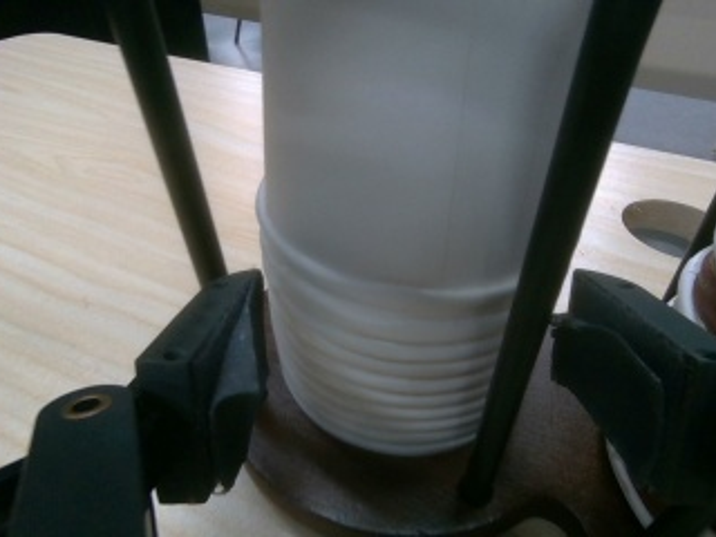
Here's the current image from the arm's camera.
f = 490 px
Question: Going by depth from the camera, is the ribbed rims at (390,370) the nearer one relative to the spot at pixel (144,157)?
Answer: Yes.

Question: i need the depth for the spot at pixel (309,385)
[centimeters] A rough figure will do. Don't use digits.
Answer: Ten centimetres.

Question: how far away is the spot at pixel (238,305) from the camera in this shot
[centimeters] A rough figure will do. Don't use digits.
Answer: Eight centimetres.

Question: How much is the distance from the ribbed rims at (390,370) to the spot at pixel (144,157), in centimeters? A rough figure will do. Don't use digits.
Answer: Twenty-three centimetres.

Question: Estimate the distance from the camera to the spot at pixel (468,332). [centimeters] A rough figure will do. Don't use digits.
Answer: Nine centimetres.

